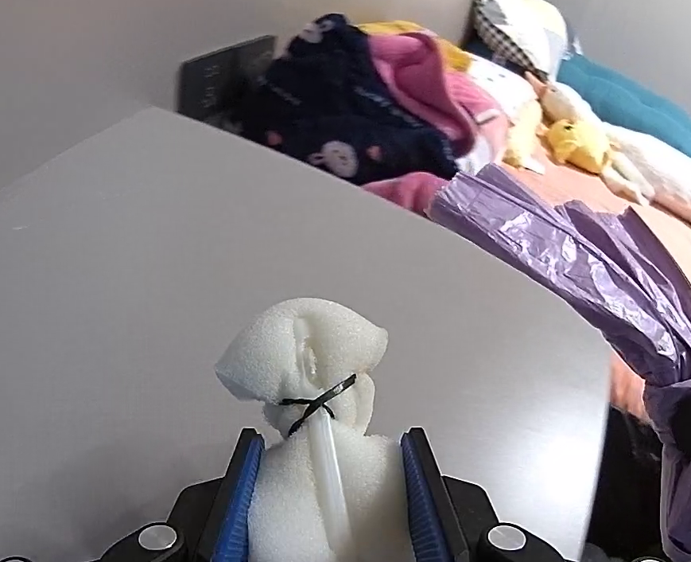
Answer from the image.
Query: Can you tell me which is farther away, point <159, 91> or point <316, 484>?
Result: That would be point <159, 91>.
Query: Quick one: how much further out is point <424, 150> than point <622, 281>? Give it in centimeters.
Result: That's about 39.5 centimetres.
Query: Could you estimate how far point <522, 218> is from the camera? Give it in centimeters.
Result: Around 13.6 centimetres.
